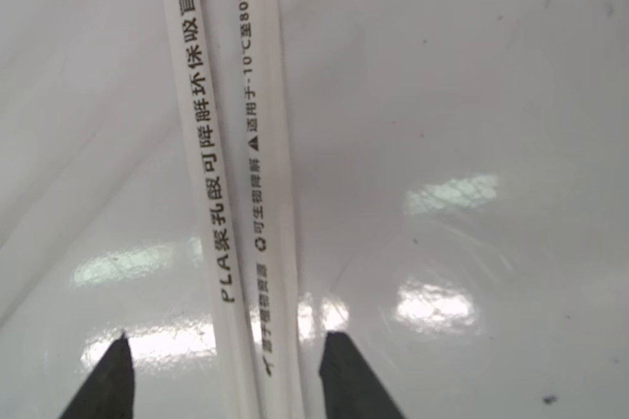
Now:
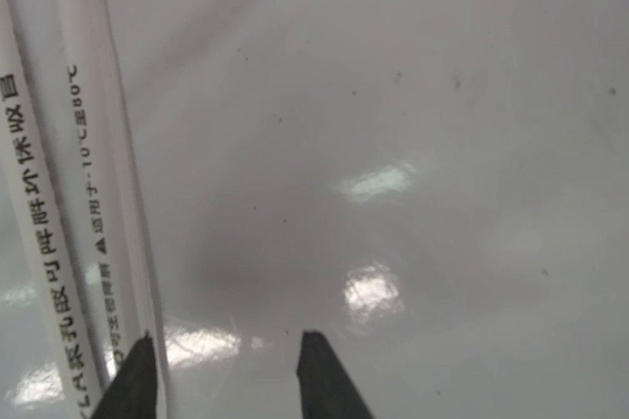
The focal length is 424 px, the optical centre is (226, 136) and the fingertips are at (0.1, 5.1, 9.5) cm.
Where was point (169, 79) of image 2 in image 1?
[324, 0]
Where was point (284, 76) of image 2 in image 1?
[429, 0]
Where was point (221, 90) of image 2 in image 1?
[370, 11]
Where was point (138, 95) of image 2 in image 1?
[293, 16]
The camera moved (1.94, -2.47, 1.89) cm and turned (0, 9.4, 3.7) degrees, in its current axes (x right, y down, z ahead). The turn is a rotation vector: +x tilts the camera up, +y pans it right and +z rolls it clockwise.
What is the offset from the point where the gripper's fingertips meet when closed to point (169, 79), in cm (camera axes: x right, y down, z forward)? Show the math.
Match in image 1: (324, 0)
Lens distortion: small
Without the rotation = (324, 0) rotated by (0, -9.4, -3.7) degrees = (244, -1)
Parallax in y = -1 − 79 = -80 px
Pixels from centre = -1 − 136 = -137 px
Depth = (focal length × move down − pixels from centre × move ahead) ÷ parallax = (424 × (-2.47) − (-137) × 1.89) ÷ (-80) = (-1047.28 − (-258.93)) ÷ (-80) = -788.35 ÷ (-80) = 9.9 cm
Right of the camera = (x − centre x) × depth ÷ focal length = (169 − 226) × 9.9 ÷ 424 = -1.3 cm
Down from the camera = (y − centre y) × depth ÷ focal length = (79 − 136) × 9.9 ÷ 424 = -1.3 cm
From the fingertips = (right, down, depth) − fingertips = (-1.3, -1.3, 9.9) − (0.1, 5.1, 9.5) = (-1.4, -6.4, 0.4) cm
Would closing now pinch that exact spot? no
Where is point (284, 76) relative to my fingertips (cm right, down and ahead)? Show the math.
Match in image 1: (429, 0)
Lens distortion: small
Without the rotation = (429, 0) rotated by (0, -9.4, -3.7) degrees = (341, -2)
Parallax in y = -2 − 76 = -78 px
Pixels from centre = -2 − 136 = -138 px
Depth = (focal length × move down − pixels from centre × move ahead) ÷ parallax = (424 × (-2.47) − (-138) × 1.89) ÷ (-78) = (-1047.28 − (-260.82)) ÷ (-78) = -786.46 ÷ (-78) = 10.1 cm
Right of the camera = (x − centre x) × depth ÷ focal length = (284 − 226) × 10.1 ÷ 424 = 1.4 cm
Down from the camera = (y − centre y) × depth ÷ focal length = (76 − 136) × 10.1 ÷ 424 = -1.4 cm
From the fingertips = (right, down, depth) − fingertips = (1.4, -1.4, 10.1) − (0.1, 5.1, 9.5) = (1.3, -6.5, 0.6) cm
Would closing now pinch that exact spot? no
